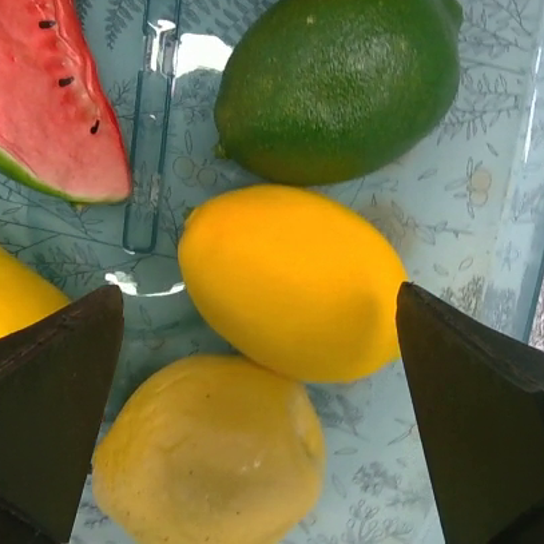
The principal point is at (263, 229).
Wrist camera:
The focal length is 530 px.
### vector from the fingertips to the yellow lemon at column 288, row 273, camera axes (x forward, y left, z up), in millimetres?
[16, -9, 5]

